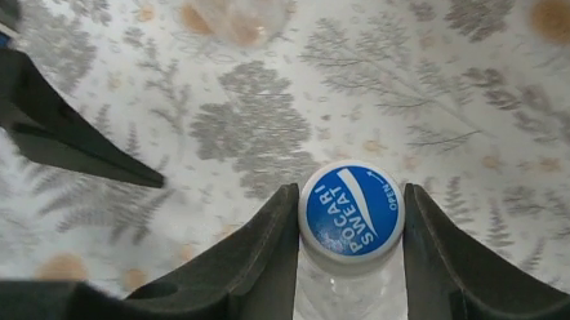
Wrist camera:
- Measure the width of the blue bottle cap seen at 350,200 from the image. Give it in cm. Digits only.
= 2.6
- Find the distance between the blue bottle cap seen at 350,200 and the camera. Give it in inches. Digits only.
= 5.1
